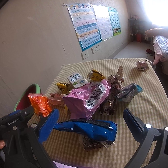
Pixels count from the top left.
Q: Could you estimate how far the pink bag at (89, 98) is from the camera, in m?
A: About 0.192 m from the camera.
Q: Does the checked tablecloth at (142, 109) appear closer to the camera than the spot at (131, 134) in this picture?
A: nope
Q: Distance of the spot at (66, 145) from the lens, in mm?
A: It's 173 mm away.
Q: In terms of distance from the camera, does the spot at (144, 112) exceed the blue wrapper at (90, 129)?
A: yep
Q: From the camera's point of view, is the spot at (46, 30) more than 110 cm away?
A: nope
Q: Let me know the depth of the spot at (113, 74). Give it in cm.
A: I'd say 33.1 cm.
